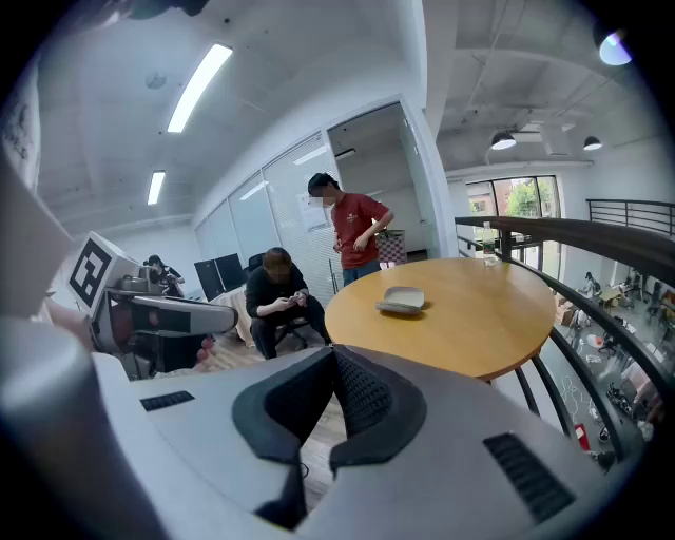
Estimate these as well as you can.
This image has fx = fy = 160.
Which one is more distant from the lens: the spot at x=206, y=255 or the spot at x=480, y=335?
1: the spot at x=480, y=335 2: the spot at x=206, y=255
2
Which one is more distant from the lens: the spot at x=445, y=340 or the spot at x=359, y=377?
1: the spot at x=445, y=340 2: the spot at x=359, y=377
1
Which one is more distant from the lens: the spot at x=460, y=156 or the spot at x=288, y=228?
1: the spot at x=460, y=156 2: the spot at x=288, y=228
1
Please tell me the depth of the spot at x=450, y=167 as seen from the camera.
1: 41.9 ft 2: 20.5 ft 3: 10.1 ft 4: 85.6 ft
3
